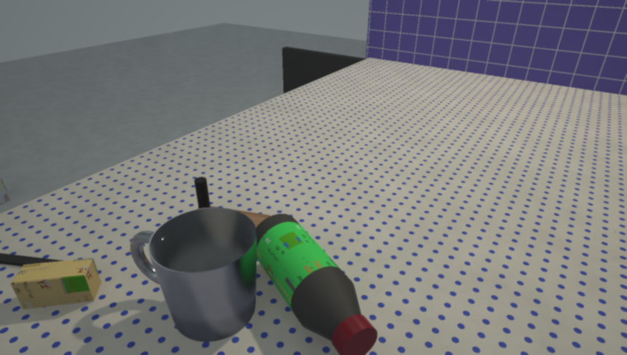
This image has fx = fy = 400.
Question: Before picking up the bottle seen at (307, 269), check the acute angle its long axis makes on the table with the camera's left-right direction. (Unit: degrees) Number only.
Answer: 60

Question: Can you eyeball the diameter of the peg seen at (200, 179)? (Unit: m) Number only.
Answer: 0.012

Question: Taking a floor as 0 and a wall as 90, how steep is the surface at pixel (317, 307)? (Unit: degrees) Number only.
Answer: 52

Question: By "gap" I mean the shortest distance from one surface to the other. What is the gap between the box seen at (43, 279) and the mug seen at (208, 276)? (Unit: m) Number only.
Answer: 0.038

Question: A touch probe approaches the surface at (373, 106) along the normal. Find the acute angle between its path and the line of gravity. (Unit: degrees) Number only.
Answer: 0

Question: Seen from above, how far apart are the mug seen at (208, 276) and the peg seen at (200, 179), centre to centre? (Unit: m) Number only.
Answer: 0.114

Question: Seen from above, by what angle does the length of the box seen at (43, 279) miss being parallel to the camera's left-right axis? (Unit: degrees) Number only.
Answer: 10

